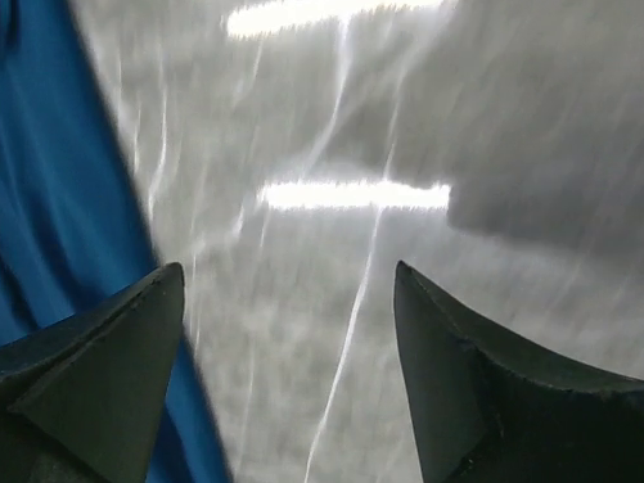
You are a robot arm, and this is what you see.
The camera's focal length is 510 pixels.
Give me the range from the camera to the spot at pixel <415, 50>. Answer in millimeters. 147 millimeters
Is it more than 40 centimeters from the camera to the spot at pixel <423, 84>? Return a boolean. false
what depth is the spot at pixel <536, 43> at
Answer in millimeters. 133 millimeters
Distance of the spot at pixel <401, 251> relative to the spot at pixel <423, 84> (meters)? 0.059 meters
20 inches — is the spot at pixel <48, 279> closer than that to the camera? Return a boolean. true
